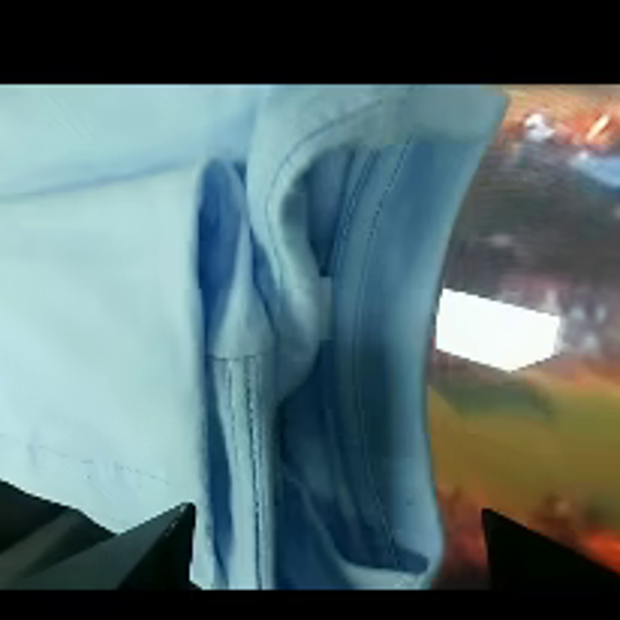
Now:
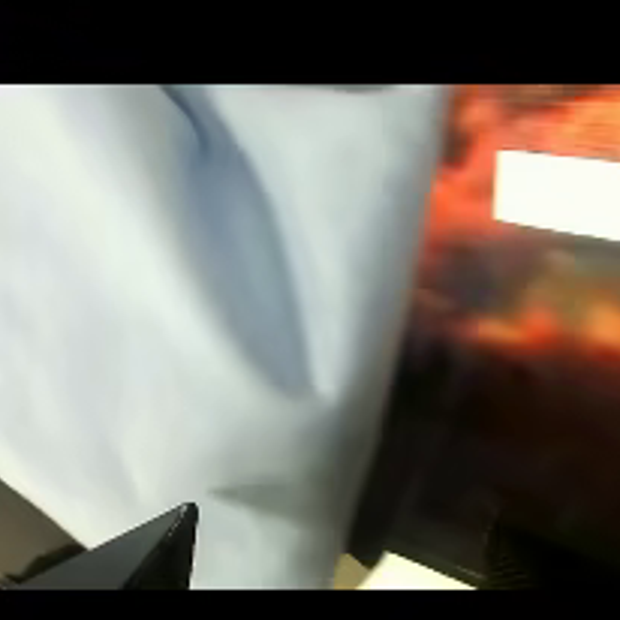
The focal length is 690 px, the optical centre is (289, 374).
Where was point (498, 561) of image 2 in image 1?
on the gripper
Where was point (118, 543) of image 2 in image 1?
on the gripper
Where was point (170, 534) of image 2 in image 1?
on the gripper
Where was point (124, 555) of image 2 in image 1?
on the gripper
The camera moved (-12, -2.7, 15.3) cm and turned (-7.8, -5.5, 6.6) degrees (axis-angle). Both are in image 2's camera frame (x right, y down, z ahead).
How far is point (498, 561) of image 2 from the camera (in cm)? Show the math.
Match in image 1: it moves with the camera, so can't triangulate
Depth by eye ≈ 14.9 cm
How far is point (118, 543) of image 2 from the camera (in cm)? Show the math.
Match in image 1: it moves with the camera, so can't triangulate
Depth by eye ≈ 13.6 cm
